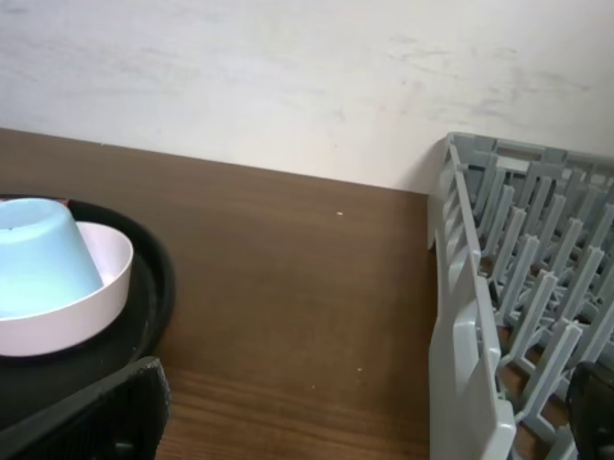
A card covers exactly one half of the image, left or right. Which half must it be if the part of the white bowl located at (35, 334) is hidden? left
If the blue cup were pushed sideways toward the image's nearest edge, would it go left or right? left
